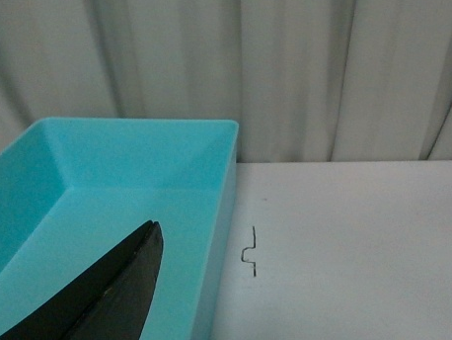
How far does the arm still need to advance before the fingertips are even with the small dark squiggle at (255,269)? Give it in centimetres. A rough figure will do.
Answer:
21 centimeters
On which side, left or right, of the fingers is the small dark squiggle at (255,269)?
Answer:
left
How far ahead of the fingertips is the turquoise bin at (142,124), measured along the gripper's pointing direction? Give it in centimetres. A rough figure will do.
Answer:
32 centimeters
